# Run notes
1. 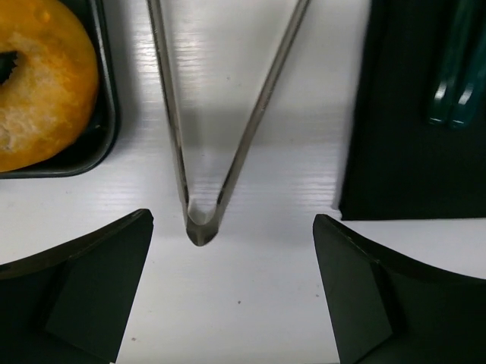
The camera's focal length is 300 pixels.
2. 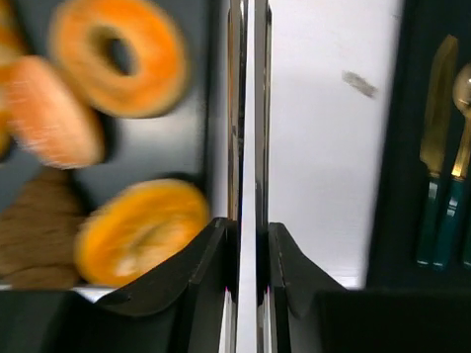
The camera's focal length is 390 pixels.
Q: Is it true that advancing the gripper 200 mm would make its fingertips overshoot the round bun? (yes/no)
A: Yes
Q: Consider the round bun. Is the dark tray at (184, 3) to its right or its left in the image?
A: Right
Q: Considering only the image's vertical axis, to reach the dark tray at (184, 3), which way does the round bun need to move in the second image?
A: Up
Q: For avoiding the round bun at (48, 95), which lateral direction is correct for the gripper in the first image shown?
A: Right
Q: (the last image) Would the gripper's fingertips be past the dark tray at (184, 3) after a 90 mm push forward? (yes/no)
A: No
